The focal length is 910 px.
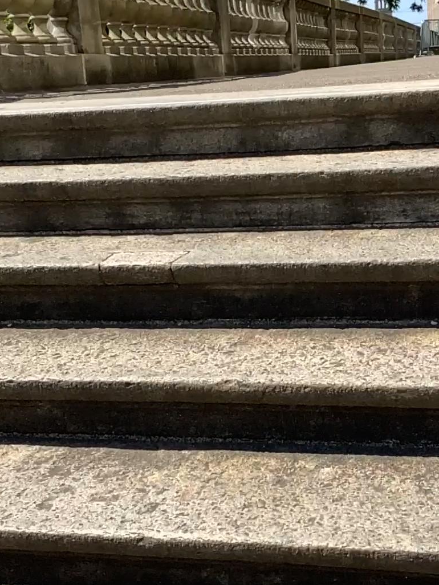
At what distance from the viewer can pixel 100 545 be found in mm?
1474

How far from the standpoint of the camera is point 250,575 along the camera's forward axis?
1426 millimetres

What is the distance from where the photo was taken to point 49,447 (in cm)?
179

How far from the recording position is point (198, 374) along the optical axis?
1712 millimetres

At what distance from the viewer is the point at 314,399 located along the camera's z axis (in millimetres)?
1637

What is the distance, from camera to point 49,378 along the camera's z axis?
1.78 metres

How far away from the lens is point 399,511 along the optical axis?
1.41 metres

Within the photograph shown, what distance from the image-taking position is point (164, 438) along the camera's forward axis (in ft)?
5.83
